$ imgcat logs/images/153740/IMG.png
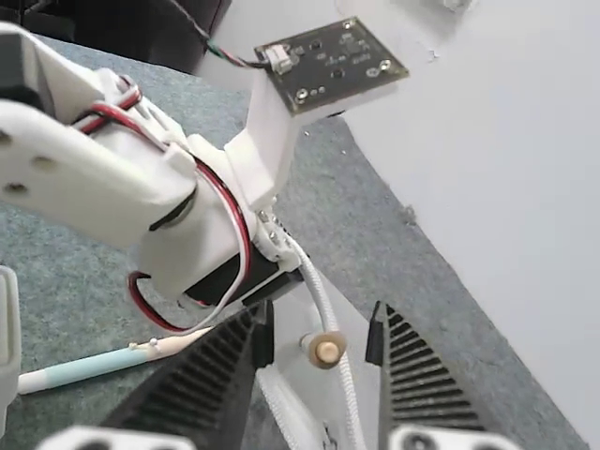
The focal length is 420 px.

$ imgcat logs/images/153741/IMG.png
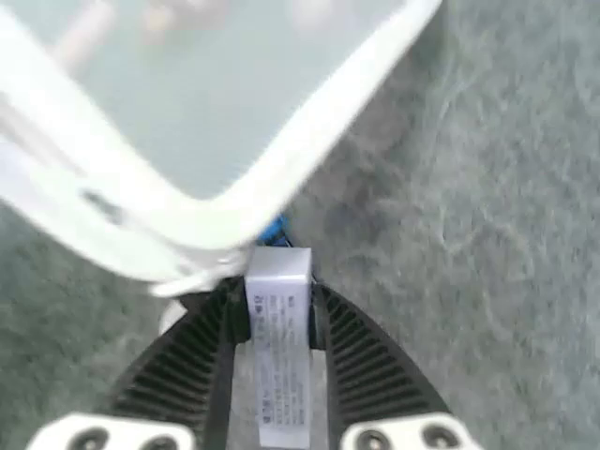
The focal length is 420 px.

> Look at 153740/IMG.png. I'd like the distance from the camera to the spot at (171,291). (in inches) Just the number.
6.4
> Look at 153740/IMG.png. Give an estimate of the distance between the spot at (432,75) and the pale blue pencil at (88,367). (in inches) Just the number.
20.9
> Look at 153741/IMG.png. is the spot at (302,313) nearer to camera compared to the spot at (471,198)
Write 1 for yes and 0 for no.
1
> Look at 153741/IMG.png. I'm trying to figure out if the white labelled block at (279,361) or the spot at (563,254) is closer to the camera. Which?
white labelled block at (279,361)
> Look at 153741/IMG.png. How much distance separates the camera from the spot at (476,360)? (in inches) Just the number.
8.9
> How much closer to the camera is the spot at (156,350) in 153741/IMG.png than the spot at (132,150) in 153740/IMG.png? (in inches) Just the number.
1.1
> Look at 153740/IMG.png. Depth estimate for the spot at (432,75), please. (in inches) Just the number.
22.9
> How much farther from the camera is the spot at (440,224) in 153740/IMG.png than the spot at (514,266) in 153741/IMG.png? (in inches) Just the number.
13.1
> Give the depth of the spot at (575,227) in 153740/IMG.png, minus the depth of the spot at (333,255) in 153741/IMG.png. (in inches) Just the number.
8.6
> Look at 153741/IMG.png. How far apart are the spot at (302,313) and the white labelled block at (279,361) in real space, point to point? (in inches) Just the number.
0.7
